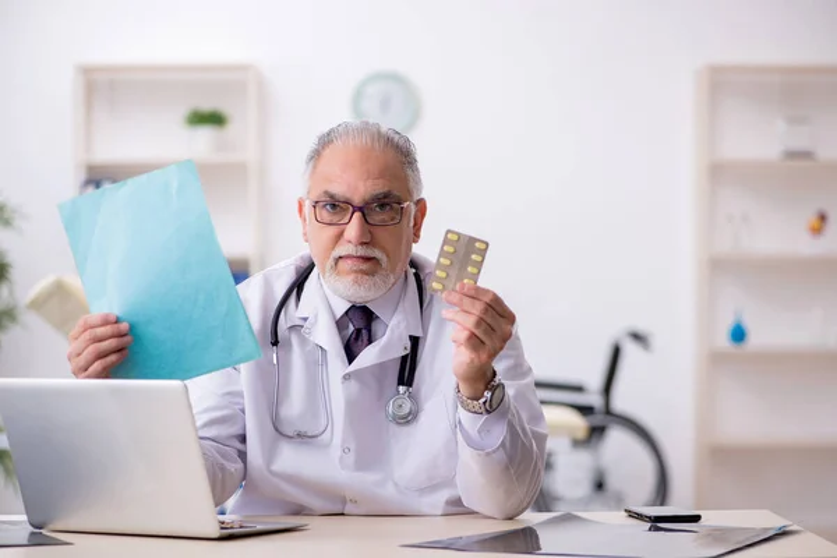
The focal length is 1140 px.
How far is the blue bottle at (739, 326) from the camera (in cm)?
535.9
